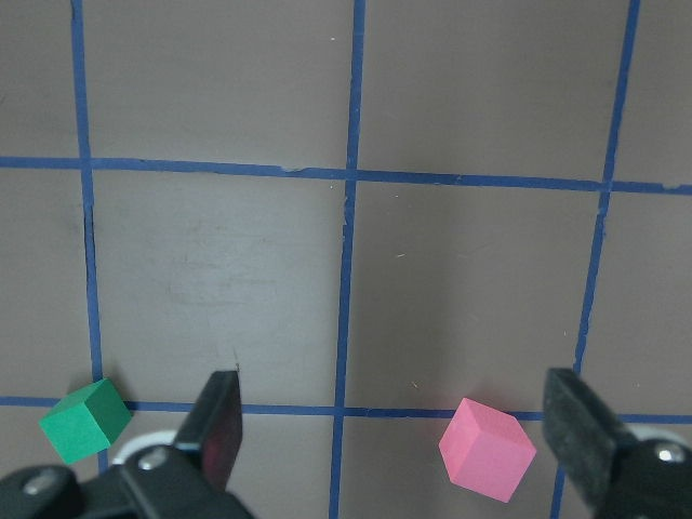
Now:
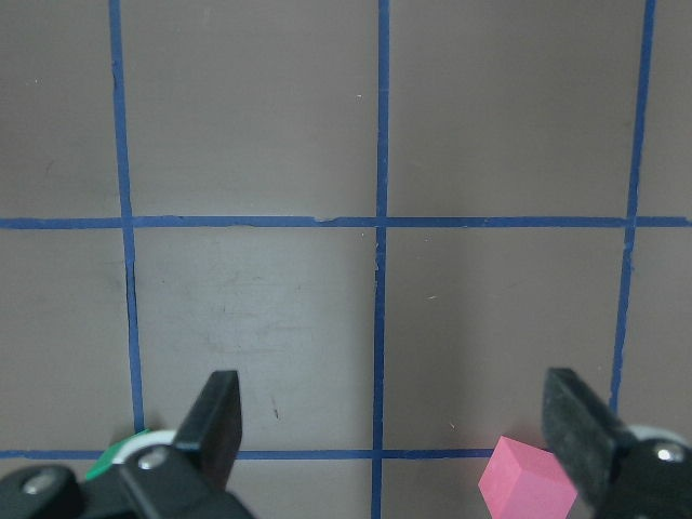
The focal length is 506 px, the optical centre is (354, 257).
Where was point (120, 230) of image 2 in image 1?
[78, 172]
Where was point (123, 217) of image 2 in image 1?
[81, 158]
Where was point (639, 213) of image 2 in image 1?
[615, 177]
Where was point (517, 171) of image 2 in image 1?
[493, 128]
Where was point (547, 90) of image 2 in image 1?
[529, 43]
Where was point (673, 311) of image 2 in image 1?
[642, 279]
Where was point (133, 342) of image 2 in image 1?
[91, 289]
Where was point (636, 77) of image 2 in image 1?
[621, 34]
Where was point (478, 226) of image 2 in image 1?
[451, 183]
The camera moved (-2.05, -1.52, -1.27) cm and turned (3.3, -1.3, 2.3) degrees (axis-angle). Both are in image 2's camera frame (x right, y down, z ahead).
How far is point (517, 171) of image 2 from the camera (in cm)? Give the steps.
Same point in image 1: (493, 128)
Lens distortion: small
Without the rotation = (493, 128) rotated by (-3.3, 1.3, -2.3) degrees = (499, 152)
Shift in y = 152 − 171 = -19 px
Pixels from centre = 152 − 257 = -105 px
Depth = (focal length × move down − pixels from centre × move ahead) ÷ shift = (506 × (-1.52) − (-105) × (-1.27)) ÷ (-19) = (-769.12 − 133.35) ÷ (-19) = -902.47 ÷ (-19) = 47.5 cm
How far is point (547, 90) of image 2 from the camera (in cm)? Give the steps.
Same point in image 1: (529, 43)
Lens distortion: small
Without the rotation = (529, 43) rotated by (-3.3, 1.3, -2.3) degrees = (530, 68)
Shift in y = 68 − 90 = -22 px
Pixels from centre = 68 − 257 = -189 px
Depth = (focal length × move down − pixels from centre × move ahead) ÷ shift = (506 × (-1.52) − (-189) × (-1.27)) ÷ (-22) = (-769.12 − 240.03) ÷ (-22) = -1009.15 ÷ (-22) = 45.9 cm
